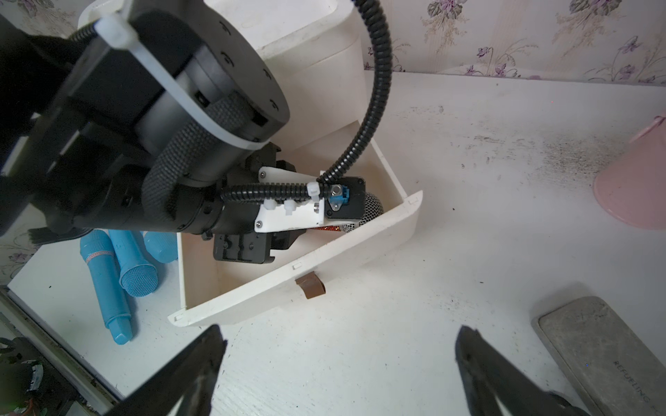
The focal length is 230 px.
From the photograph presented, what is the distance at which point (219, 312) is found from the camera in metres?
0.225

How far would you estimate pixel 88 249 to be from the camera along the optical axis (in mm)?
431

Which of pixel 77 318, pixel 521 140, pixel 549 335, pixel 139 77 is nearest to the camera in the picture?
pixel 139 77

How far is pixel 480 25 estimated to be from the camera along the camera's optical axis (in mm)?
444

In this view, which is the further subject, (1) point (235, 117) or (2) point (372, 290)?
(2) point (372, 290)

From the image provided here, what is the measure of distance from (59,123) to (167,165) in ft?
0.130

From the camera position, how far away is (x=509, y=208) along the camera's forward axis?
343 mm

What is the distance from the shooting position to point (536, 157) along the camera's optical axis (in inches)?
14.57

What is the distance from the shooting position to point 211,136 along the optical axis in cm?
11.9

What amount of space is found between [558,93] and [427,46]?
257mm

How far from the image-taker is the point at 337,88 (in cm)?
23.1

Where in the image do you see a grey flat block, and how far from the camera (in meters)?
(595, 352), 0.230 meters

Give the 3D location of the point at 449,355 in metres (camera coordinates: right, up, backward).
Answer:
(0.137, -0.167, -0.280)

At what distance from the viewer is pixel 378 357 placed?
0.966ft

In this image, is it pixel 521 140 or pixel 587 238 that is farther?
pixel 521 140

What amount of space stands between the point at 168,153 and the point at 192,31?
2.21 inches

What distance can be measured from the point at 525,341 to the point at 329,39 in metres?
0.364

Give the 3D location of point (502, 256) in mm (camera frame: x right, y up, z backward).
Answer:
(227, -63, -316)
